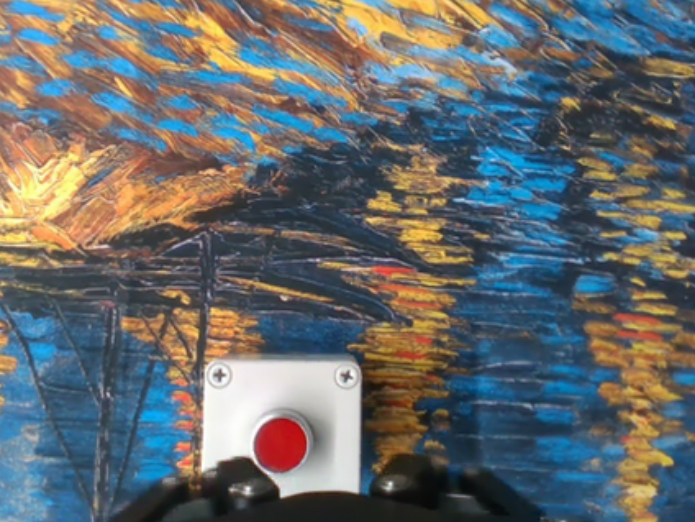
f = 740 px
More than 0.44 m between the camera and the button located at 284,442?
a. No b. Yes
a

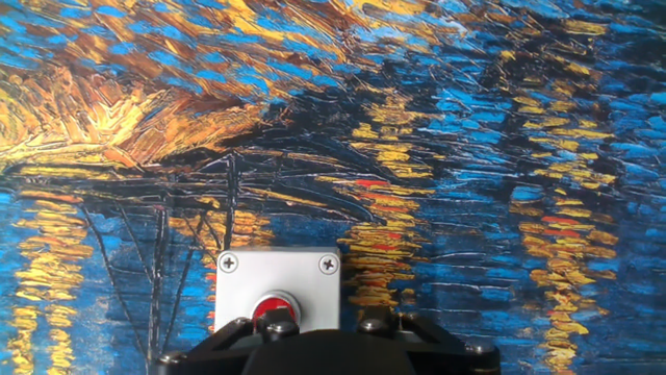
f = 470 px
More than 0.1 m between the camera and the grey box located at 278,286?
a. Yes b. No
a

